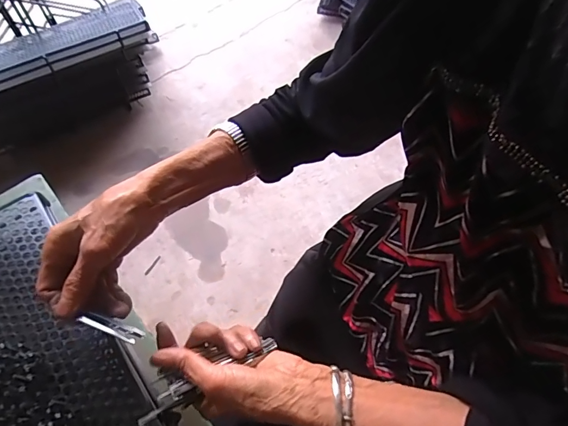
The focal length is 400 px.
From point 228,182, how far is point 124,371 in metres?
0.207

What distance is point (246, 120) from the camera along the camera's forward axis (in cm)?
43.3

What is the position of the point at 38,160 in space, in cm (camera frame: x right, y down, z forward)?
(-88.6, -18.9, 138.4)

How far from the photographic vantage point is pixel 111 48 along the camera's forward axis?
1213 millimetres

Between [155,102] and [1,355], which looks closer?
[1,355]

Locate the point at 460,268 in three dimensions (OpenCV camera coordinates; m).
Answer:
(0.126, 0.040, 0.293)

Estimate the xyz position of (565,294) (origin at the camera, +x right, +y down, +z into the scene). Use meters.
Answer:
(0.168, 0.049, 0.249)

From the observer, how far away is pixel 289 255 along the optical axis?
1181mm

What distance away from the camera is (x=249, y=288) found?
3.754 feet

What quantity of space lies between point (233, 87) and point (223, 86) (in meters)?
0.040

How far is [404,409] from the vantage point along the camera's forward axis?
306 millimetres

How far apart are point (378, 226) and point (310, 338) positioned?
152mm

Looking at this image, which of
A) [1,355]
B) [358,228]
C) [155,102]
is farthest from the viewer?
[155,102]

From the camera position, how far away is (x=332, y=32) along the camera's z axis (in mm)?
1745

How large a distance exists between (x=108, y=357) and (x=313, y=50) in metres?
1.605

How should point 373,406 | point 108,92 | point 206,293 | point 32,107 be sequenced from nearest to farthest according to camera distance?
point 373,406, point 206,293, point 32,107, point 108,92

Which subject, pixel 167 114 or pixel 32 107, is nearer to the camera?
pixel 32 107

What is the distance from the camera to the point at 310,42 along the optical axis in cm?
170.7

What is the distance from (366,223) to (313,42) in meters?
1.459

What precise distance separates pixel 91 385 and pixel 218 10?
1.692 meters

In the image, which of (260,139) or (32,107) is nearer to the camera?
(260,139)

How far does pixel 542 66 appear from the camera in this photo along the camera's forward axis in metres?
0.197

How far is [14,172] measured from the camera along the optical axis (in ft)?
4.411
